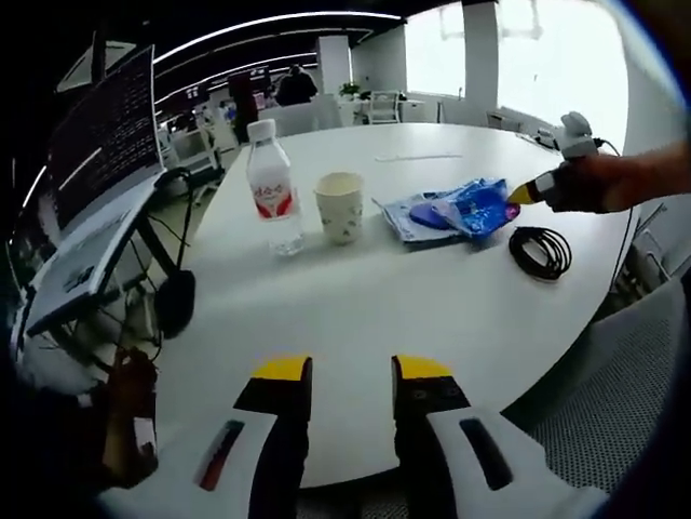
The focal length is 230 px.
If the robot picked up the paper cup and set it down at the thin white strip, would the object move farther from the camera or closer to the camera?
farther
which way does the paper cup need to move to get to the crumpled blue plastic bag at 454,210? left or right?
right
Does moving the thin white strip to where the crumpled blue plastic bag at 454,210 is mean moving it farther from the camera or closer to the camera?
closer
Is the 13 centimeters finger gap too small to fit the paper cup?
no
